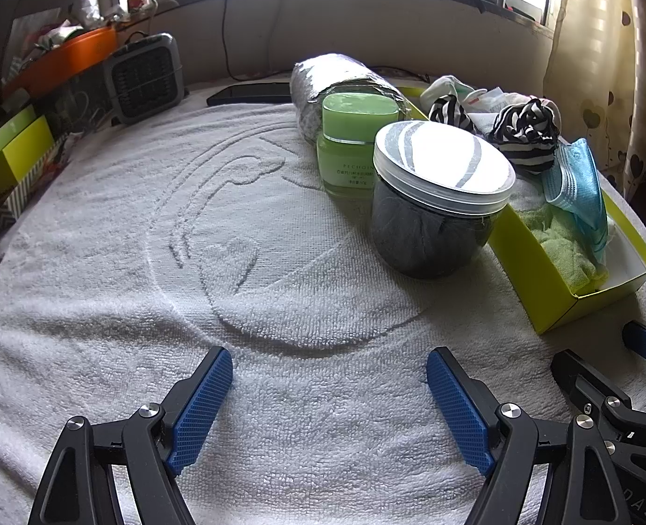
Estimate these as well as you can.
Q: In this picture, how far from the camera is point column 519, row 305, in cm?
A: I'd say 13.0 cm.
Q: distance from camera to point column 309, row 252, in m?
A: That's 0.157 m.
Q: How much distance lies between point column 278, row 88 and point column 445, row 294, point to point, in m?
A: ~0.352 m
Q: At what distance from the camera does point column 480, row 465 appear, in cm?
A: About 5.6 cm.
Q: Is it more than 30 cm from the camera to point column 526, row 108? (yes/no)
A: No
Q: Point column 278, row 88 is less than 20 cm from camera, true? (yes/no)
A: No
